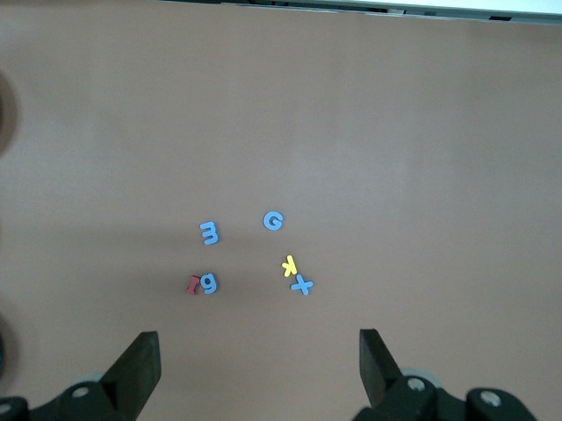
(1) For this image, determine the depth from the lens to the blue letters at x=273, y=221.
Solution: 22.8 inches.
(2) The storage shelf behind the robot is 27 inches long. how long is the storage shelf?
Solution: 27 inches
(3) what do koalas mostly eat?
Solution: Koalas mostly eat eucalyptus leaves.
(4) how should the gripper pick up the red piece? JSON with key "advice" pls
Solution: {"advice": "Close the fingers gently and avoid bumping the piece right next to it"}
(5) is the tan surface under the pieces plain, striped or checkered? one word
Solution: plain
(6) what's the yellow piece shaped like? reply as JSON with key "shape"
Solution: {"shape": "letter Y"}
